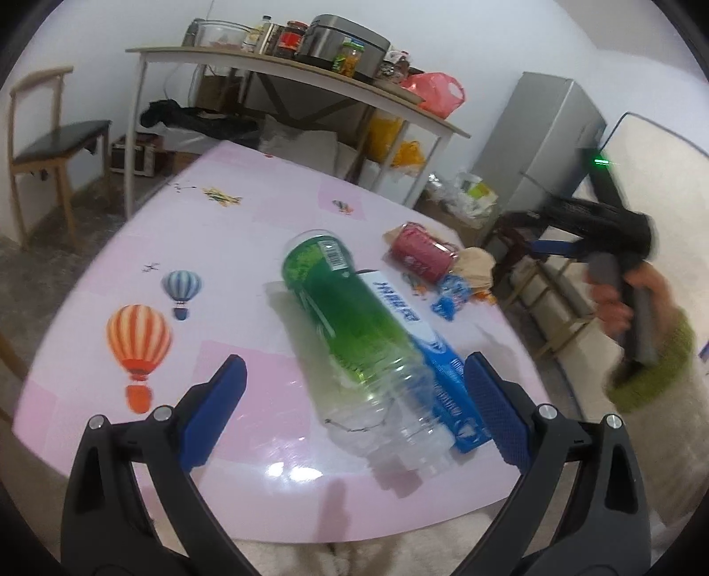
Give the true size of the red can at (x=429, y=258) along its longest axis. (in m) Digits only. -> 0.087
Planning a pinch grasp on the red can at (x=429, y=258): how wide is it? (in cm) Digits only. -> 5.9
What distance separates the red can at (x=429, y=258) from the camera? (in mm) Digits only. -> 374
